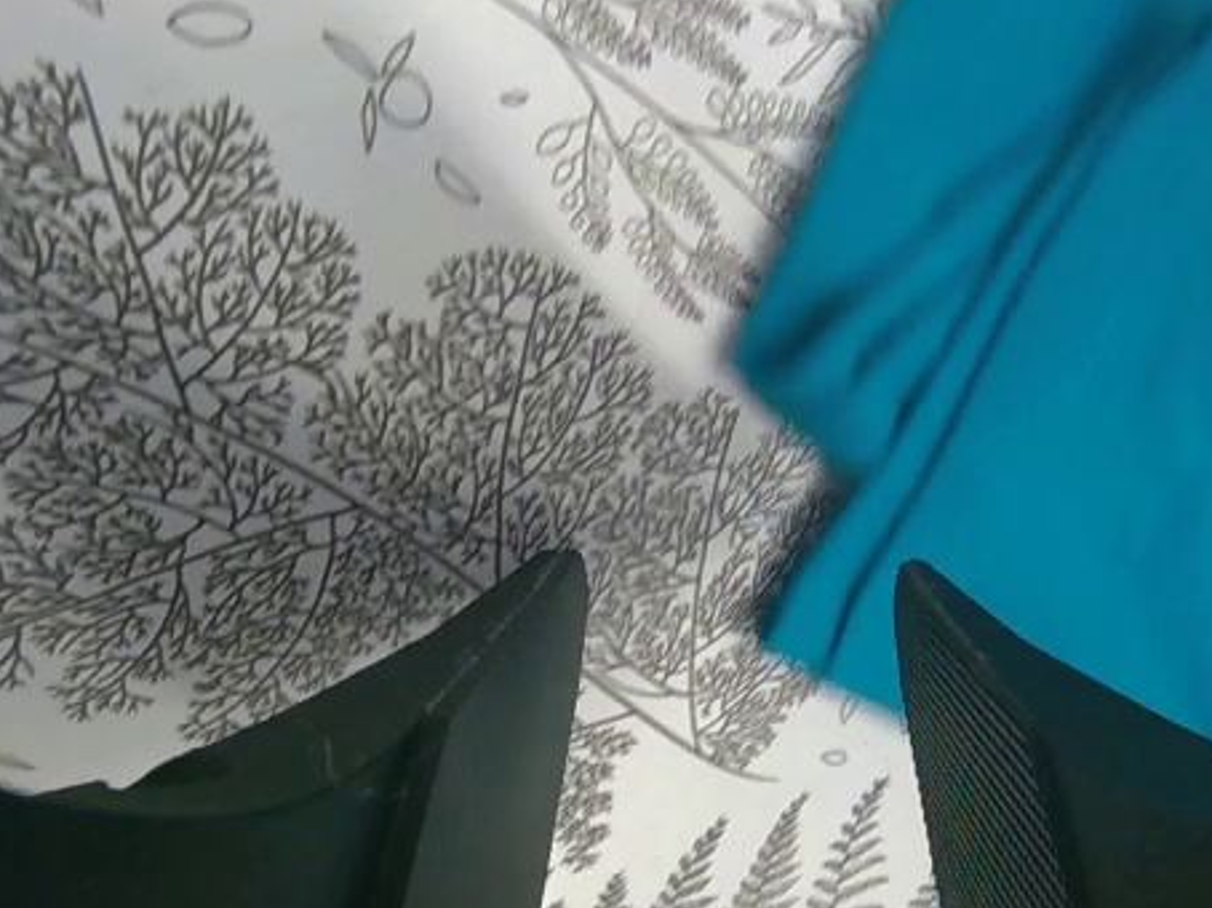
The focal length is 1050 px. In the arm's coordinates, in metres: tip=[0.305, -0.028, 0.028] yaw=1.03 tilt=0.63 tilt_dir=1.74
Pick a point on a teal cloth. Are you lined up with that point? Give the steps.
Teal cloth: at (1167, 319)
Spot straight below the gripper: (684, 533)
Gap right in the image ≈ 0.089 m
Gap up in the image ≈ 0.023 m
Image right, in the arm's axes = (cos(yaw), sin(yaw)) = (cos(1.03), sin(1.03)) = (0.515, 0.857)
Image up, in the arm's axes = (-sin(yaw), cos(yaw)) = (-0.857, 0.515)
Move = gap right × image right + gap up × image up = 0.089 × (0.515, 0.857) + 0.023 × (-0.857, 0.515) = (0.026, 0.088) m
Goal = tip + move = (0.305, -0.028) + (0.026, 0.088) = (0.331, 0.060) m
Distance to move = √(0.026² + 0.088²) = 0.092 m
Lined up (within 0.02 m)? 0.092 ≥ 0.02, so no
